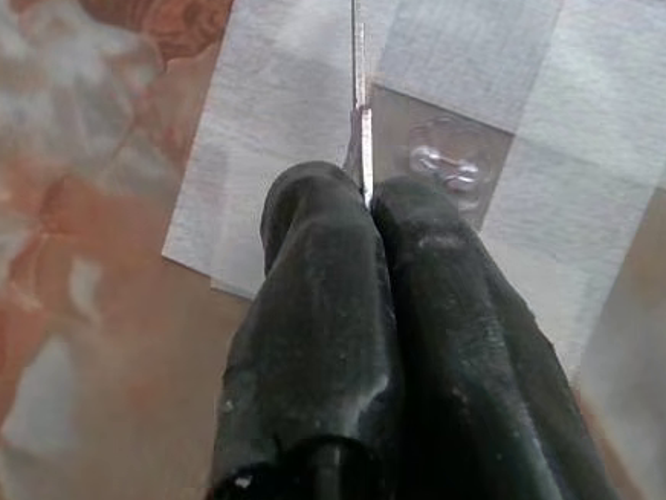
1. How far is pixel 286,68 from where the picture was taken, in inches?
About 5.2 inches
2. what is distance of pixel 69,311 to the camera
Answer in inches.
About 5.8 inches
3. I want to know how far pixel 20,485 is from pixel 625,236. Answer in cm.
About 16.3 centimeters
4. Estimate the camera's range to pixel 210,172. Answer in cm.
About 13.9 centimeters
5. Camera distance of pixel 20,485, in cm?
About 16.1 centimeters
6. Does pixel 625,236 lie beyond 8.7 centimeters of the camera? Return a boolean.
True
